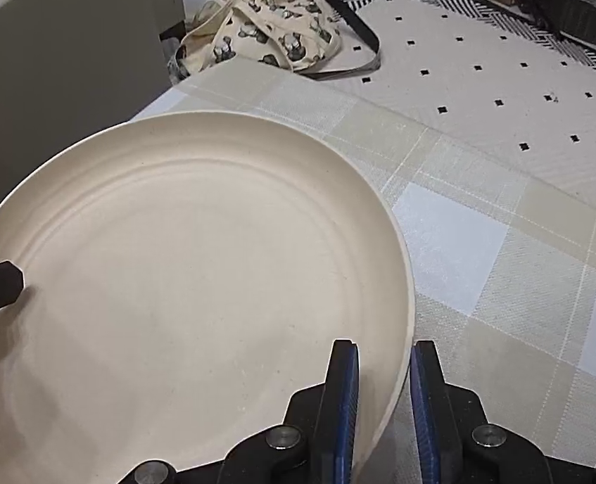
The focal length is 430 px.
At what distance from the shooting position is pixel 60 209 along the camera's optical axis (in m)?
0.195

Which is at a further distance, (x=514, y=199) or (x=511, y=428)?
(x=514, y=199)

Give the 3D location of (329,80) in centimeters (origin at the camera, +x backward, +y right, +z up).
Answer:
(-95.9, 6.4, 37.8)

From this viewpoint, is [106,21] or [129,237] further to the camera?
[106,21]

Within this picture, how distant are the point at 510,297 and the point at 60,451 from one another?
253 mm

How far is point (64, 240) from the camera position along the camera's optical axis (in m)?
0.190

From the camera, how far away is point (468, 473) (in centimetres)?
6.6

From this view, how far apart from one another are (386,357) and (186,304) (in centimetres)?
8.5

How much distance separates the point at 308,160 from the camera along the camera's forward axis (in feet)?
0.609

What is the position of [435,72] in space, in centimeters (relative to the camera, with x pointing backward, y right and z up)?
(-96.3, 32.4, 42.0)

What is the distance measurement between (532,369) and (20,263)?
277 millimetres

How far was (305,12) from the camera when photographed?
96.5 cm

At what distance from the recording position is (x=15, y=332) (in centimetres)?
16.9

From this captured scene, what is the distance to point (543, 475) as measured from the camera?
0.186 ft

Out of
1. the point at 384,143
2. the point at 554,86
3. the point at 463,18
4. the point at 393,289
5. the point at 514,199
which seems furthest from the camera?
the point at 463,18

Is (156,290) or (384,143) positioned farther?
(384,143)

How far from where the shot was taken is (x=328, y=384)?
0.097 m

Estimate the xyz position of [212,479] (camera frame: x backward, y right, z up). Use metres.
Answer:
(-0.073, -0.018, -0.045)

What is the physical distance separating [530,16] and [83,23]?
137.6 cm

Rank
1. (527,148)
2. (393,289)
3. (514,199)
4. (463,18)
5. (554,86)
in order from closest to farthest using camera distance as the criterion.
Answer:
1. (393,289)
2. (514,199)
3. (527,148)
4. (554,86)
5. (463,18)

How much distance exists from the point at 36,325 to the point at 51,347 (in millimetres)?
14

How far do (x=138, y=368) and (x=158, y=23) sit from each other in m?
0.987

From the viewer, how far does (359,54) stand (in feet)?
3.323
